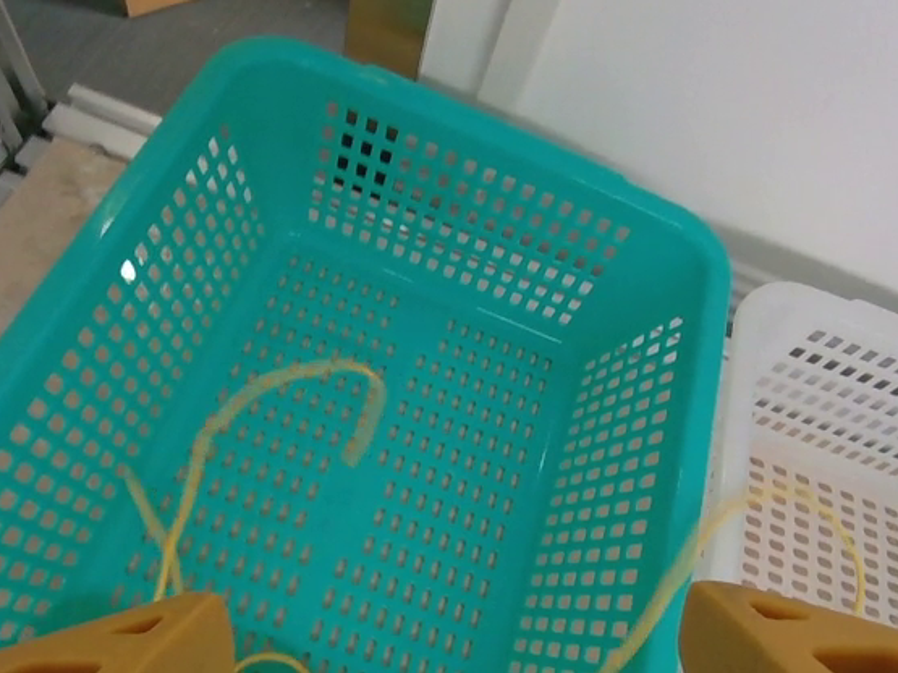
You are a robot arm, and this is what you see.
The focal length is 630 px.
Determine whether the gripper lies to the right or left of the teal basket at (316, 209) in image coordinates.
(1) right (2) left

(1)

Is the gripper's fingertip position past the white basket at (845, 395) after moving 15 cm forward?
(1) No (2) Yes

(1)

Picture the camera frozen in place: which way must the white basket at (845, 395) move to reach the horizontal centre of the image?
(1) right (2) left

(2)

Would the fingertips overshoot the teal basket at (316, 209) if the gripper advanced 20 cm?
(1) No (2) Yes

(1)

